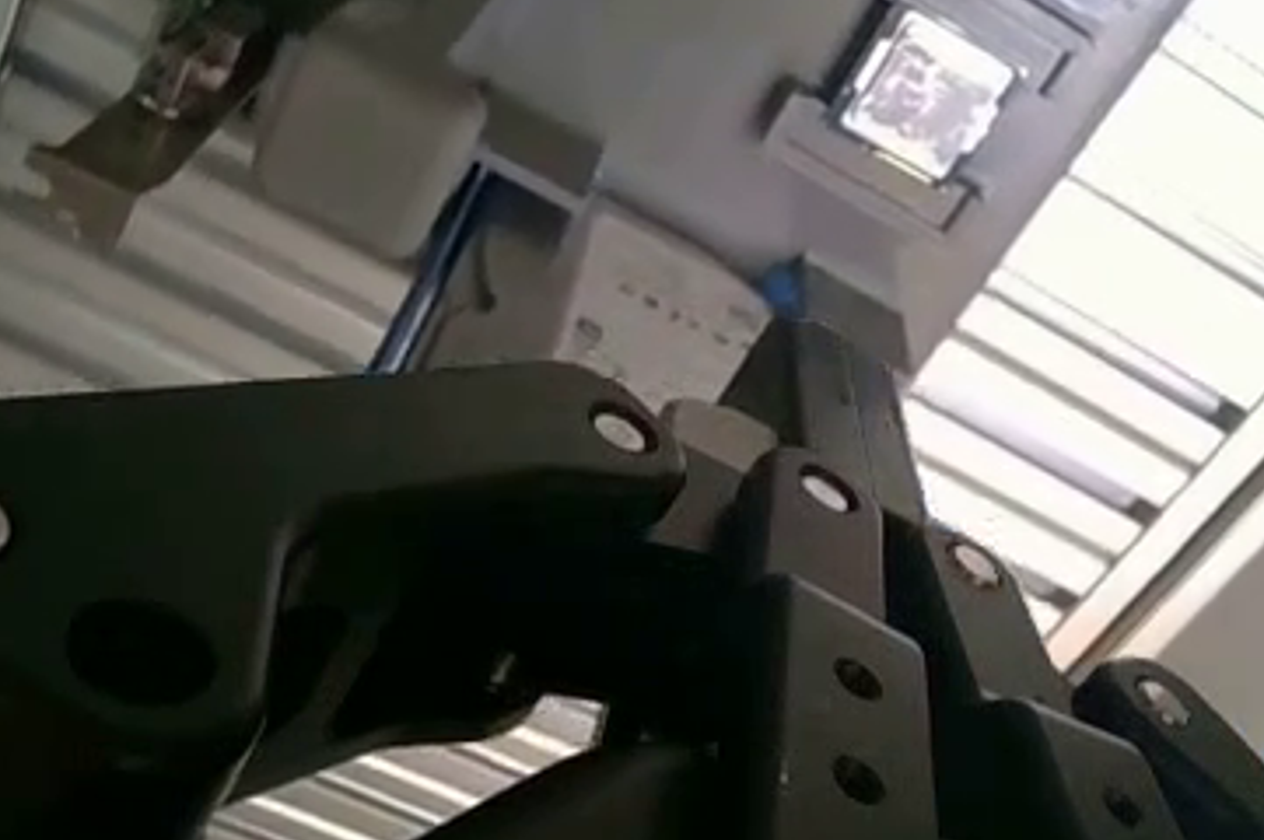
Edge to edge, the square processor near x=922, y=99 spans 3.6cm.
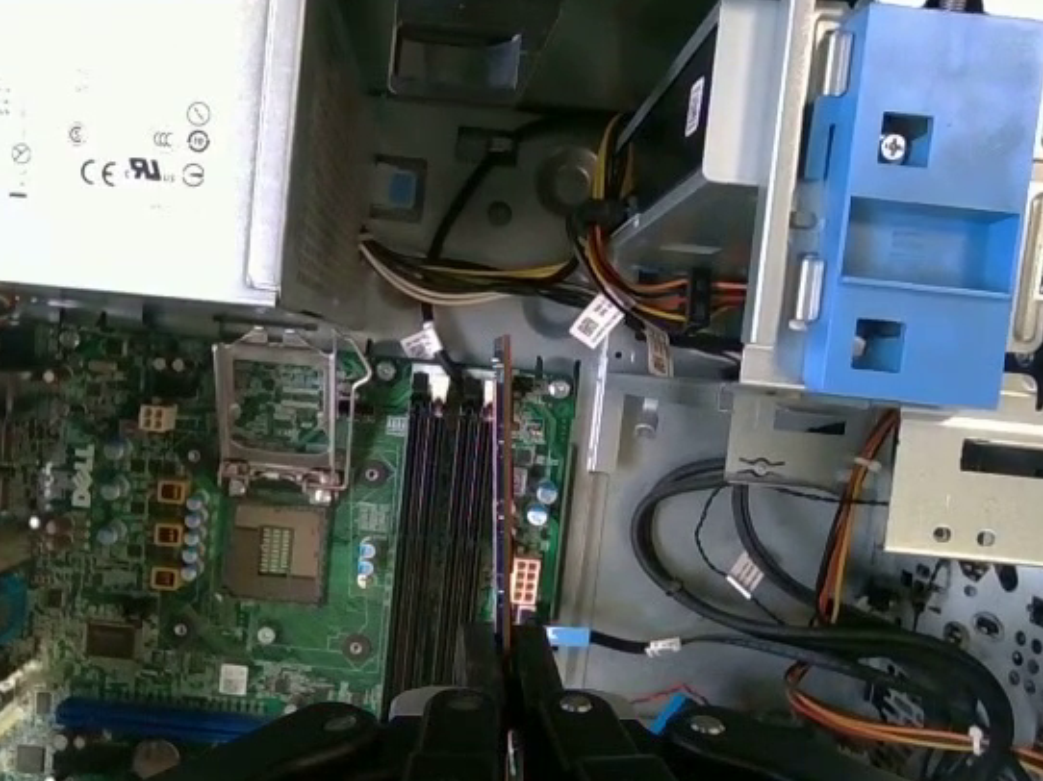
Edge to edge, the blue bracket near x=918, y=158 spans 4.1cm.
